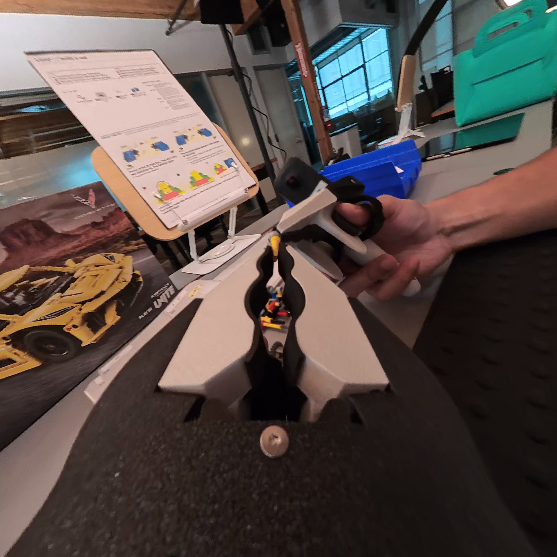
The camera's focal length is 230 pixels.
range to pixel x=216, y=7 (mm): 692
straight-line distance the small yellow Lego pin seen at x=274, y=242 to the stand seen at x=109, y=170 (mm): 534
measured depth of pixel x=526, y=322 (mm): 177
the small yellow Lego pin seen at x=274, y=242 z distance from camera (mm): 139
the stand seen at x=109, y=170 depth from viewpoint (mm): 487
